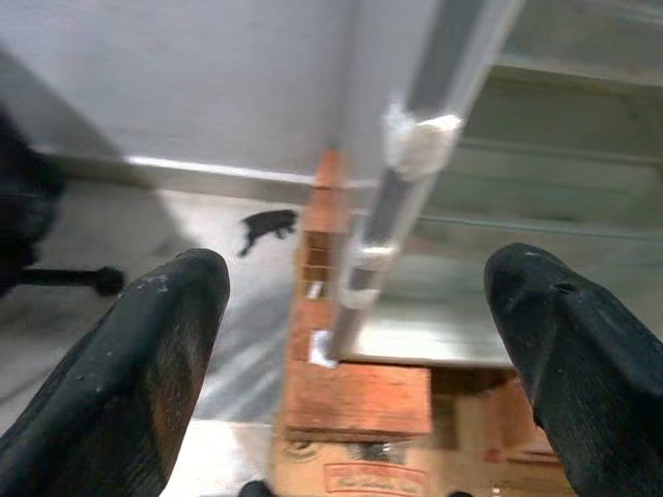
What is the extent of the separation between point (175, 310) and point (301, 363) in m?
0.553

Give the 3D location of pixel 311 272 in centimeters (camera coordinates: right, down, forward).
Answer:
(-4.6, 4.5, 81.9)

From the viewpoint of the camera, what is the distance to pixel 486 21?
169mm

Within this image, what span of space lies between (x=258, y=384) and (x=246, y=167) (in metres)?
0.433

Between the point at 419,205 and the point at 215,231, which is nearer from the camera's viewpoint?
the point at 419,205

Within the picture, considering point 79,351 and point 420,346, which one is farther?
point 420,346

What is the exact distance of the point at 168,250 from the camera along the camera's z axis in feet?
2.793

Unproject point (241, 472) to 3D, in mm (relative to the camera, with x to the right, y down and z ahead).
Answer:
(-153, 367, 684)

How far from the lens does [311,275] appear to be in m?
0.826

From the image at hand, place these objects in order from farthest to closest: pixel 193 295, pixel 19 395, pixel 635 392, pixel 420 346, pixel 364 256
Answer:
pixel 19 395
pixel 420 346
pixel 364 256
pixel 193 295
pixel 635 392

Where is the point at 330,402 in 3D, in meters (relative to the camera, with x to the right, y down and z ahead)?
(-0.005, 0.210, 0.577)

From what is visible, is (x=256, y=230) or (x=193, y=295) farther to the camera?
(x=256, y=230)

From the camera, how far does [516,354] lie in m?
0.085

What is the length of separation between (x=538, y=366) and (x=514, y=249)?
0.028 meters

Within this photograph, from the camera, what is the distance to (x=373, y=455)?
27.87 inches

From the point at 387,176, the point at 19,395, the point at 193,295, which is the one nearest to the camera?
the point at 193,295

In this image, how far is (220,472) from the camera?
2.239ft

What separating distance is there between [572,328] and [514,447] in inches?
26.50

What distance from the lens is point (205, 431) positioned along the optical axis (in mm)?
712

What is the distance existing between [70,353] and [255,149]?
80.7 centimetres

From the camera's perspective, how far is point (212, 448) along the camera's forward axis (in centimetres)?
69.9

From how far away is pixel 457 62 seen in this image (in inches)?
7.22

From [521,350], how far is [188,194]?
0.917m
